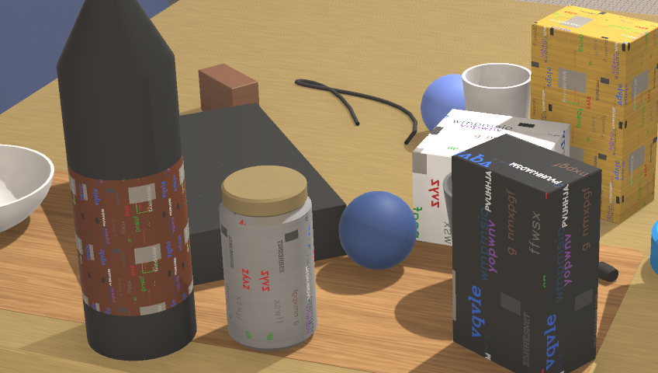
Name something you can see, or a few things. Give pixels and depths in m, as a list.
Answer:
- ball (378, 230): 1.394 m

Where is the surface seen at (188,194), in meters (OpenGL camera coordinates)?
(-0.123, -0.007, -1.469)

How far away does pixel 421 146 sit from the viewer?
1453mm

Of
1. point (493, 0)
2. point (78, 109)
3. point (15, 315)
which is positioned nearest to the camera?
point (78, 109)

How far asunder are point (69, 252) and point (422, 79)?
1.672 feet

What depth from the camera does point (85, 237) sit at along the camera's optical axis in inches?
50.41

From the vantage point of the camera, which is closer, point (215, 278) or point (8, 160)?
point (215, 278)

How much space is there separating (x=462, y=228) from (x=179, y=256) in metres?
0.219

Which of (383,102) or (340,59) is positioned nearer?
(383,102)

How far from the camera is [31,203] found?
1.496m

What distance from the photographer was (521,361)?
126.2 cm

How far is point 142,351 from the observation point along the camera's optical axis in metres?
1.308

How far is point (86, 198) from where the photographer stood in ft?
4.141

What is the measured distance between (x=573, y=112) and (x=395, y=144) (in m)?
0.245

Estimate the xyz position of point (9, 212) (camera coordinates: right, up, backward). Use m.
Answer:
(-0.281, -0.023, -1.481)

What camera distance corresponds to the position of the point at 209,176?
1.501 meters

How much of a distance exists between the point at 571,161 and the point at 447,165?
0.217 m

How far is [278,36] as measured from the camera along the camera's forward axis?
1.975m
